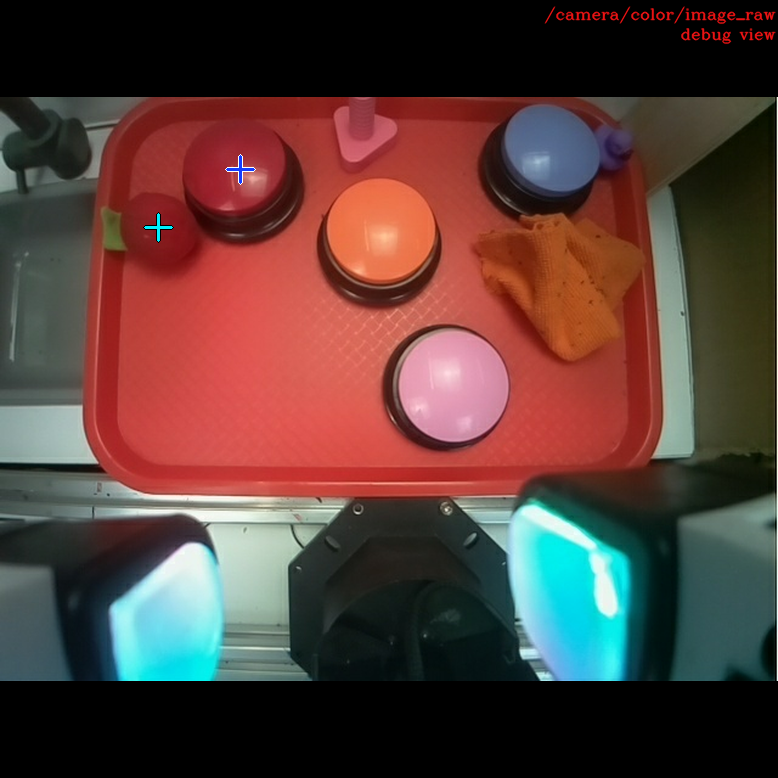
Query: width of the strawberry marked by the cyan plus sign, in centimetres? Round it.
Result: 4 cm
